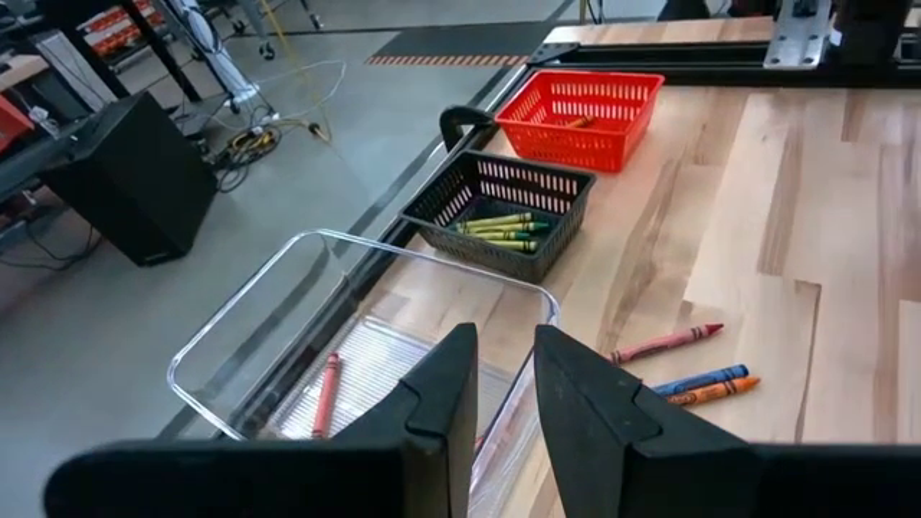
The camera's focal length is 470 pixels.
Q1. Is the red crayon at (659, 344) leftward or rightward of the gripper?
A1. right

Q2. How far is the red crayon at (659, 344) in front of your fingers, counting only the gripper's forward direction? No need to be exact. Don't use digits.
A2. eight inches

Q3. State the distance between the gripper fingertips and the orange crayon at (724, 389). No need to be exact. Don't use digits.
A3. ten inches

